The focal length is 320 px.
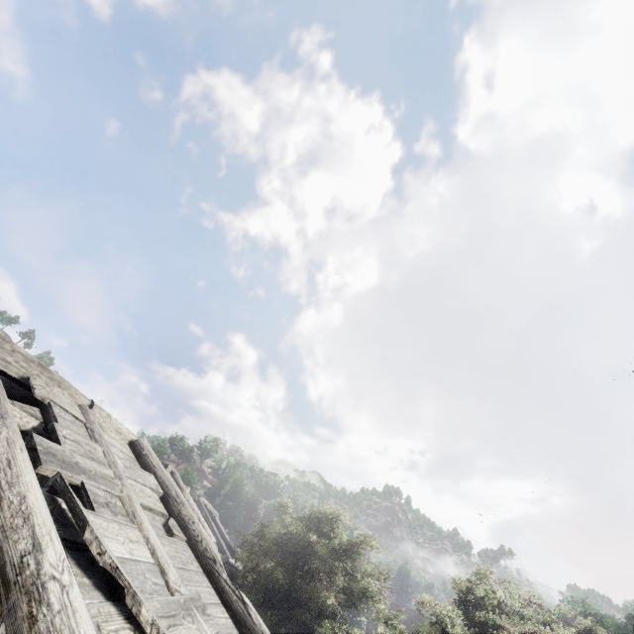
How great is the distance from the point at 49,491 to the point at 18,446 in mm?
11069

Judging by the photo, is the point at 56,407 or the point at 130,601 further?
the point at 56,407

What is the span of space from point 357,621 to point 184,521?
38525 millimetres

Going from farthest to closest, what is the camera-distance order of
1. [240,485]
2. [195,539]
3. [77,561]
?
[240,485] > [195,539] > [77,561]

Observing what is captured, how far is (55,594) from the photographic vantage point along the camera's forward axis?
8.31 ft

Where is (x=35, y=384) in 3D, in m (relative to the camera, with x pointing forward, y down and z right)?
(5.41, 1.16, -4.81)

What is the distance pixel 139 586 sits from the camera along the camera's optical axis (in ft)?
12.6

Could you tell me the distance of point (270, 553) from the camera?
14.5 m

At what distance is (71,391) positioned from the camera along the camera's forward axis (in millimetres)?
6293

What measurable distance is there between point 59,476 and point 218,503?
4586cm

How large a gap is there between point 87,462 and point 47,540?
2538 millimetres

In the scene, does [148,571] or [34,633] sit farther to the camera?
[148,571]

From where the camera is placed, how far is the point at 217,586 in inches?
237

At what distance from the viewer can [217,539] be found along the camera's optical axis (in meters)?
24.2

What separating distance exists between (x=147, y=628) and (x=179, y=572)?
92.2 inches

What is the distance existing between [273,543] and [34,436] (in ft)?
52.2

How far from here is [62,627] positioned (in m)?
2.38

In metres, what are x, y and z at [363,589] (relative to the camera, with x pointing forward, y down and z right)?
(14.88, 12.81, 2.16)

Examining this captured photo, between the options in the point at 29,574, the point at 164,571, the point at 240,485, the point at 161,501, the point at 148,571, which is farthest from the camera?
the point at 240,485

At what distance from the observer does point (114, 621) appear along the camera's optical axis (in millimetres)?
2996

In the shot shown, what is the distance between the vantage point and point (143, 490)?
6254mm

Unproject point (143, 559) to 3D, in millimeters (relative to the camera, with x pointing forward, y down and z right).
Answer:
(4426, 3382, -2427)

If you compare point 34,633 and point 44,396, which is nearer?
point 34,633
